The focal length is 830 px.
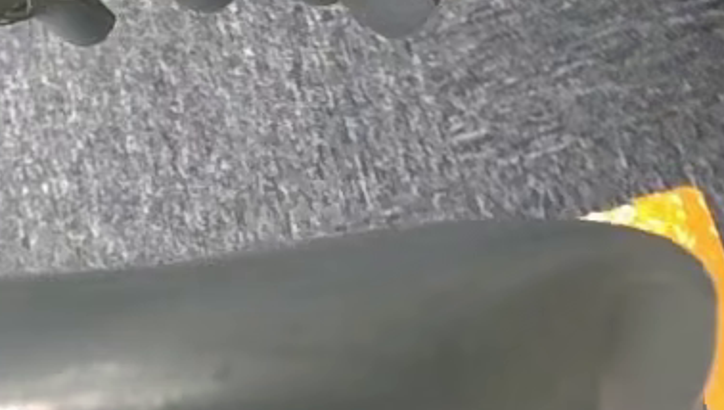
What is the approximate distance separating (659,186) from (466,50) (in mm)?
175

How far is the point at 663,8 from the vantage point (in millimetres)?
658

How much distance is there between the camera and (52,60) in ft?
2.504

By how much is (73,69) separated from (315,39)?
9.31 inches

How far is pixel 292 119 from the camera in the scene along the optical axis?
702 millimetres

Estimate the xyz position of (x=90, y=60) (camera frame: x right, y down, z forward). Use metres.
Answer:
(-0.256, -0.138, 0.753)

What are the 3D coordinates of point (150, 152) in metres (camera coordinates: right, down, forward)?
(-0.191, -0.048, 0.724)

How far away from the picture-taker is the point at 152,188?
2.351ft

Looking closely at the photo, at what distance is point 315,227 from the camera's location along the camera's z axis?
68.0cm

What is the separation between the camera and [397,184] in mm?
673

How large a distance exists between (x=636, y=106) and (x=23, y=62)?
544 millimetres

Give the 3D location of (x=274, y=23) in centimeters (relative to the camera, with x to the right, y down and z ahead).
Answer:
(-7.8, -15.7, 72.2)

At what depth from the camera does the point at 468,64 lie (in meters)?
0.680

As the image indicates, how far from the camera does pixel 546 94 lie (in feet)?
2.177

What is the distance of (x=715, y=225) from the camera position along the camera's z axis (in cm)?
62.4

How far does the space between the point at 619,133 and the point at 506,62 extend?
99 mm
